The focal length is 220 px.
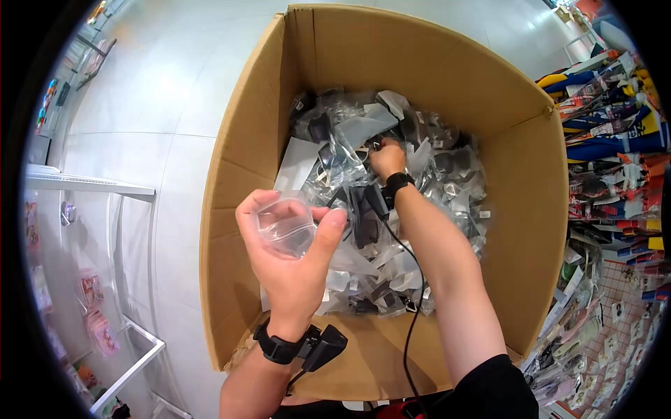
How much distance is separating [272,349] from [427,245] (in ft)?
0.78

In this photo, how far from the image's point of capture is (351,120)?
464 millimetres

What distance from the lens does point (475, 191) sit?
58.3 centimetres

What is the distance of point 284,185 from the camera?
0.47 metres

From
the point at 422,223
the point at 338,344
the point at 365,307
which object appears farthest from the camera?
the point at 365,307

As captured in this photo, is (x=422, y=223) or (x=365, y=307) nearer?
(x=422, y=223)

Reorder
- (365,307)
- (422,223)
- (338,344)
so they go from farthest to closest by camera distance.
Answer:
1. (365,307)
2. (422,223)
3. (338,344)

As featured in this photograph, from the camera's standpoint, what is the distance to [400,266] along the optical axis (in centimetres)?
51.9

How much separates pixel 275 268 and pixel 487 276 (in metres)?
0.61

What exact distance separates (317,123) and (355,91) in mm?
138

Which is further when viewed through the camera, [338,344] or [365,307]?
[365,307]

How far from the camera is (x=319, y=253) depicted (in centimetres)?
16.8

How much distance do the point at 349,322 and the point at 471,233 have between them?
1.396 feet

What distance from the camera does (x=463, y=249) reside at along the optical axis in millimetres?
250

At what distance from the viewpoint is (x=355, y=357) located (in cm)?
35.9

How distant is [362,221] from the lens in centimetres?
46.2

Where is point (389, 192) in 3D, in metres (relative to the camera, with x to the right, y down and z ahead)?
(0.069, -0.039, 0.400)

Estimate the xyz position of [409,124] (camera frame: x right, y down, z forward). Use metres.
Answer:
(0.146, -0.226, 0.506)

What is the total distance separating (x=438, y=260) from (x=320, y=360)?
0.645 ft

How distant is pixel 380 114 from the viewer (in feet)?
1.55

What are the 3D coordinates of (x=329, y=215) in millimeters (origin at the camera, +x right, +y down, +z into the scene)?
(-18, 2, 172)

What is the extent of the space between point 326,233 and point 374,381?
0.32 m
